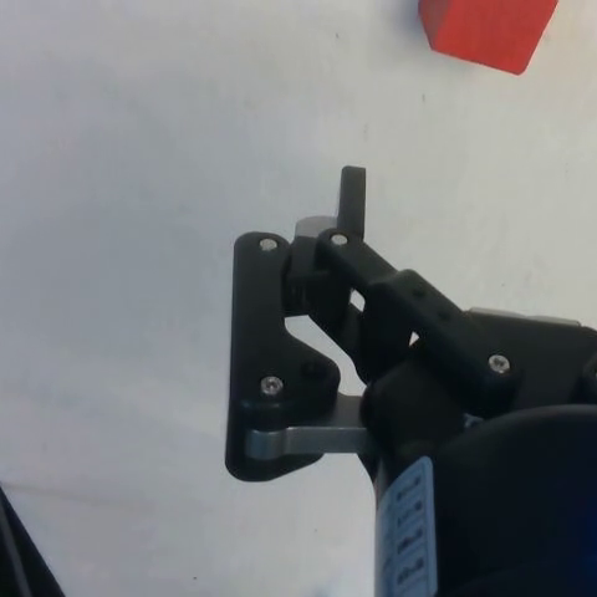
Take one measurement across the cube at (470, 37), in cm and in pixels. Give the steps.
True size ≈ 5.3 cm
Edges: (427, 37), (541, 37)
Apparent size = 541 - 427 = 114 px
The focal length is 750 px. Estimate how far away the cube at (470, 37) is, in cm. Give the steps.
Distance from the camera = focal length · true size / apparent size = 750 · 5.3 / 114 = 34.9 cm
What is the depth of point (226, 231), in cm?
46.6
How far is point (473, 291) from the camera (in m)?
0.524
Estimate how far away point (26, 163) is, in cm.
42.1
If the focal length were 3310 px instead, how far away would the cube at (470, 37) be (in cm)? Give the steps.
Distance from the camera = focal length · true size / apparent size = 3310 · 5.3 / 114 = 153.9 cm
